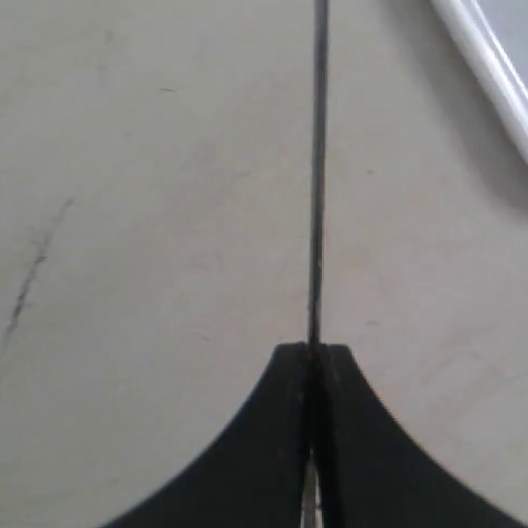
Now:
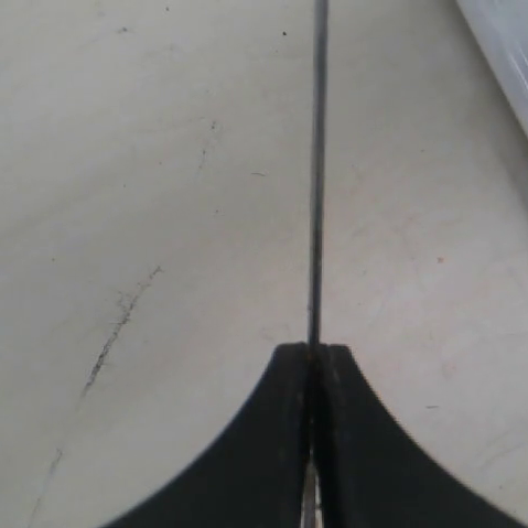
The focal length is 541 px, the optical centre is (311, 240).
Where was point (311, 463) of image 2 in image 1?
on the gripper
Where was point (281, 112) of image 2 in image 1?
[188, 23]
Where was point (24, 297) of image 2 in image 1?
out of view
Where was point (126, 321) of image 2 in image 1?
[42, 260]
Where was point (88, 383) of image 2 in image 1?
[10, 326]
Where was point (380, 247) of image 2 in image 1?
[306, 164]
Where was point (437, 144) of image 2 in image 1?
[358, 49]
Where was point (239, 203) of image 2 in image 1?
[152, 126]
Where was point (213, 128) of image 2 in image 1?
[114, 44]
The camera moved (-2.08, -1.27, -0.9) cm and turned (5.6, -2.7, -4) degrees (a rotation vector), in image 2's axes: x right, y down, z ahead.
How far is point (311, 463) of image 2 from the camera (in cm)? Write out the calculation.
Same point in image 1: it moves with the camera, so can't triangulate
Estimated depth: about 11.0 cm
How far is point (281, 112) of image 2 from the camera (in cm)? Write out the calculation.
Same point in image 1: (188, 23)
Lens distortion: small
With the camera's turn undone = (188, 23) rotated by (-5.6, 2.7, 4) degrees = (231, 77)
Shift in x = 231 - 281 = -50 px
Pixels from centre = 231 - 311 = -80 px
Depth = (focal length * move right - pixels from centre * move ahead) / shift = (541 * (-2.08) - (-80) * (-0.9)) / (-50) = (-1125.28 - 72) / (-50) = -1197.28 / (-50) = 23.9 cm
